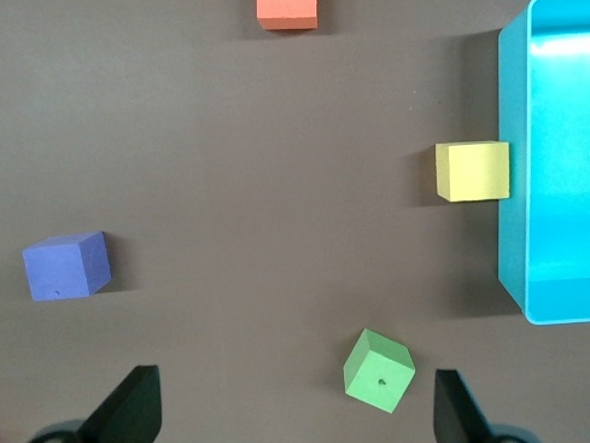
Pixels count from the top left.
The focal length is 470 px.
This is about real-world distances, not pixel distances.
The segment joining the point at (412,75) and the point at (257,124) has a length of 7 in.
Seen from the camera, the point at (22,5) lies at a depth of 21 in.
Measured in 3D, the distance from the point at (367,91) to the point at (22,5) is 15 in.
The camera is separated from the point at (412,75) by 20 in.
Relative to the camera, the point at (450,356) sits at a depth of 23 in.
